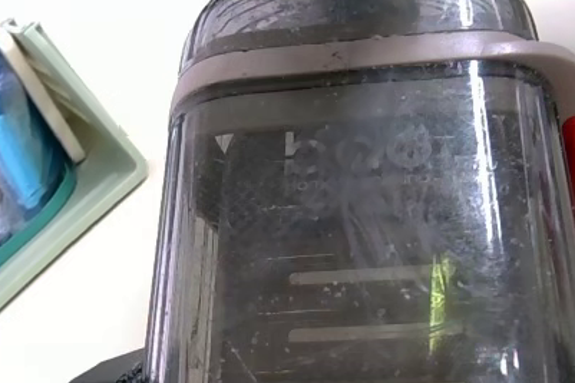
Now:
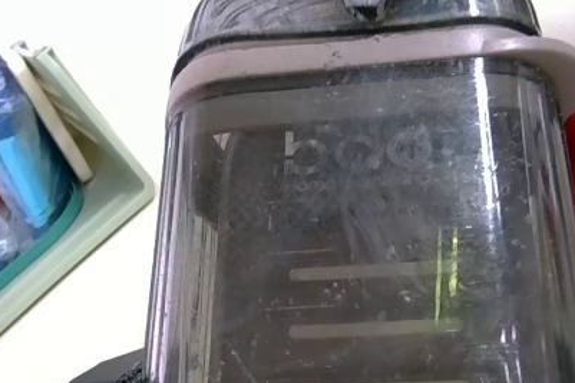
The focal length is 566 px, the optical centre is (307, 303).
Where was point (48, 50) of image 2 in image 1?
[35, 26]
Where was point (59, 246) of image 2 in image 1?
[51, 227]
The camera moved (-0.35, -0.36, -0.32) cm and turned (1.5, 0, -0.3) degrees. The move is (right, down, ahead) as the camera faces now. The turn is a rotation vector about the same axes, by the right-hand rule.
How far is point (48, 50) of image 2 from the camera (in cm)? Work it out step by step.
Same point in image 1: (35, 26)
Lens distortion: too large to triangulate
Estimated depth ≈ 36.9 cm
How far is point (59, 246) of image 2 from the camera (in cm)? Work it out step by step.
Same point in image 1: (51, 227)
Lens distortion: small
Without the rotation = (51, 227) rotated by (-1.5, 0, 0.3) degrees = (52, 241)
Shift in x = 52 − 59 = -7 px, too small to triangulate
Estimated depth ≈ 42.0 cm
